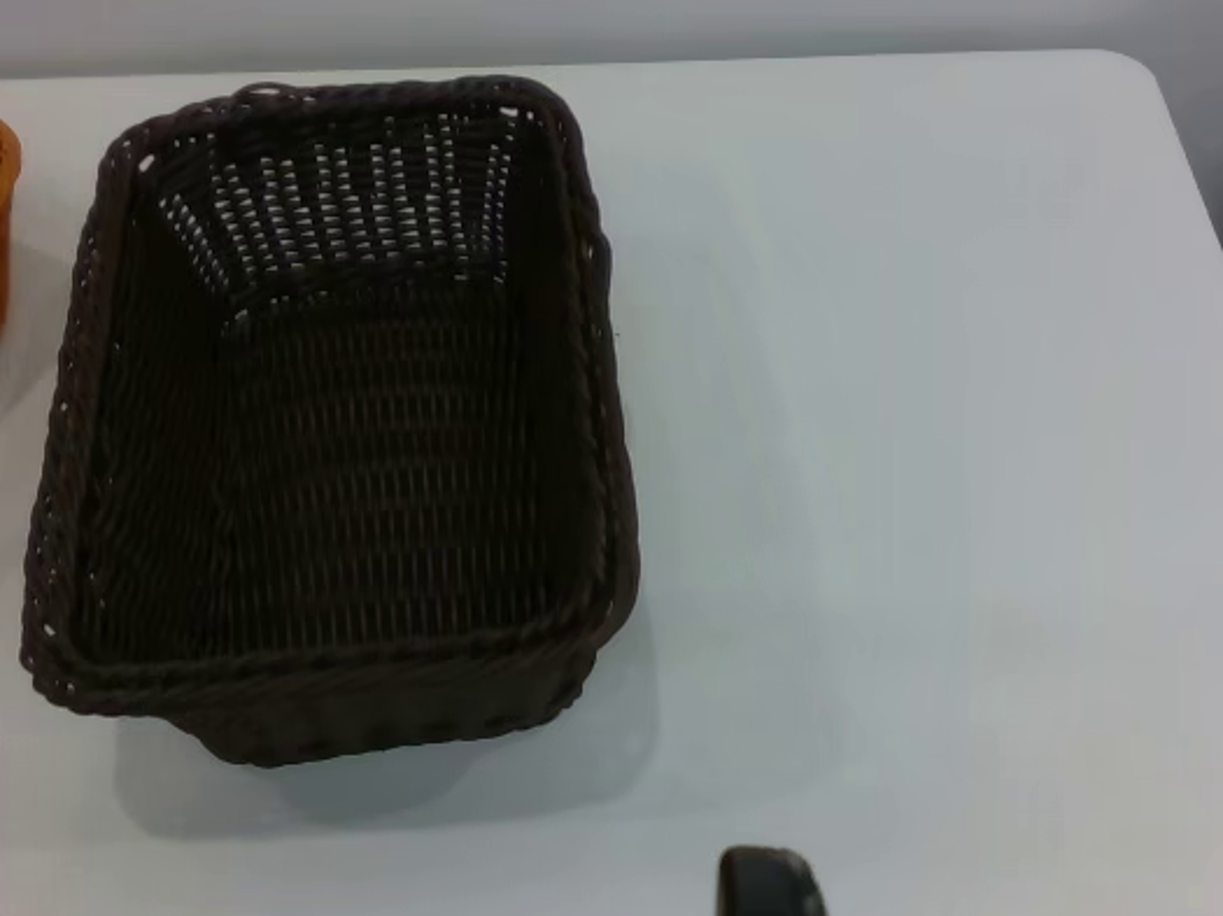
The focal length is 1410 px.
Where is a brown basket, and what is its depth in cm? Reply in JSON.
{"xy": [334, 523], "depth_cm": 56.5}
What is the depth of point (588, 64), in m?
0.746
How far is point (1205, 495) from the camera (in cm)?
56.4
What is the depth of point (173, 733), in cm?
52.1
